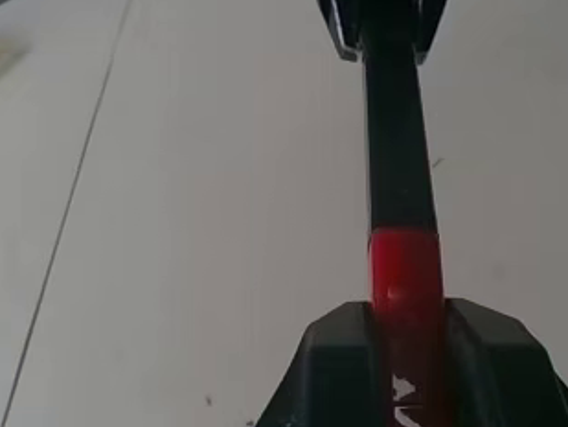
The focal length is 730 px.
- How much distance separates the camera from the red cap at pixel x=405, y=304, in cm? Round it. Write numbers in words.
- Nine centimetres.
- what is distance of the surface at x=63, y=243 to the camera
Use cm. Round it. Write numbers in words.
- Thirty-four centimetres.
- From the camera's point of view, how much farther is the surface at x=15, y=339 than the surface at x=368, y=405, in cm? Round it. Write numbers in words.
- Twenty-four centimetres.
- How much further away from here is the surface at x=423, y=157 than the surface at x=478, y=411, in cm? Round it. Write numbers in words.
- Four centimetres.
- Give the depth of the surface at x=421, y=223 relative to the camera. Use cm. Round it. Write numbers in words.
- Ten centimetres.
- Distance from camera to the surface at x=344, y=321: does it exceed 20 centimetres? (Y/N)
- N.
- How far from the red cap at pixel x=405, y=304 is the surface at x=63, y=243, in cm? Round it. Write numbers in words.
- Twenty-seven centimetres.
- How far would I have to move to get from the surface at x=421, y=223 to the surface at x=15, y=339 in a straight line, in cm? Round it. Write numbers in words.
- Twenty-five centimetres.
